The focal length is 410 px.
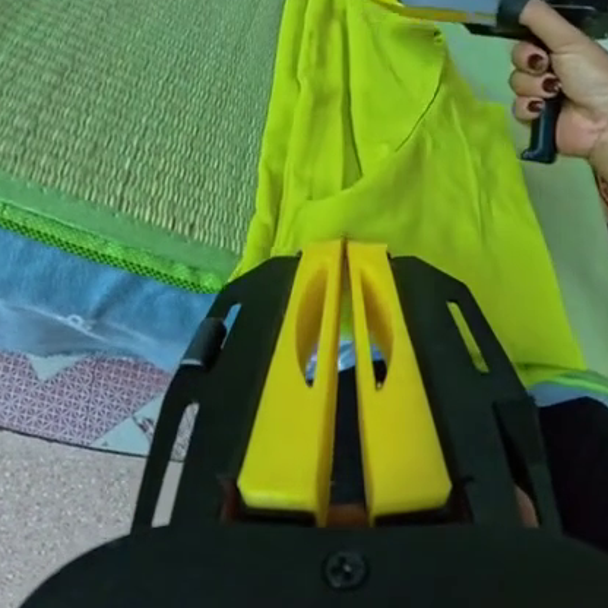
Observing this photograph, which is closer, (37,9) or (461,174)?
(37,9)

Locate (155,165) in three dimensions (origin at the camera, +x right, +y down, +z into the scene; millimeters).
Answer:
(-88, -78, 222)

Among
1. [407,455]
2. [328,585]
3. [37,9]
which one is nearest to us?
[328,585]

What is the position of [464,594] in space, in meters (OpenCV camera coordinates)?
(0.020, 0.040, 0.046)

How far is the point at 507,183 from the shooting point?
17.03 inches

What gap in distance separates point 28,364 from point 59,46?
2.087 ft

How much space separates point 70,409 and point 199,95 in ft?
2.158

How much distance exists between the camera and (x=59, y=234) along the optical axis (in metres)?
0.184

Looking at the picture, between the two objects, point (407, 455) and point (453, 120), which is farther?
point (453, 120)

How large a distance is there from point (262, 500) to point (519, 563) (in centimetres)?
4.2

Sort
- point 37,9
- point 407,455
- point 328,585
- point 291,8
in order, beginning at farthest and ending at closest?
point 291,8 → point 37,9 → point 407,455 → point 328,585

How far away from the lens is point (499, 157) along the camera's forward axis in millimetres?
445

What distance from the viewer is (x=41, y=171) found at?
0.180m

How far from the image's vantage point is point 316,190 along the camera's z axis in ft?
0.901

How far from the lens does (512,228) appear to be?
0.402 meters

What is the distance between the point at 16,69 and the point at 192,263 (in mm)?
156

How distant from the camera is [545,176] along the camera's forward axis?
0.629m

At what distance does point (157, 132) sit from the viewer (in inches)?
8.95

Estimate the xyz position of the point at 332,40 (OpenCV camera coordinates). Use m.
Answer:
(0.022, -0.243, 0.329)

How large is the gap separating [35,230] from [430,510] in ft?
0.669

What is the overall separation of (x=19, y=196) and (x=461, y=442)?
0.697 feet

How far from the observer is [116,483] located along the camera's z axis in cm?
70.3

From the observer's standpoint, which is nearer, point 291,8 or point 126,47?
point 126,47
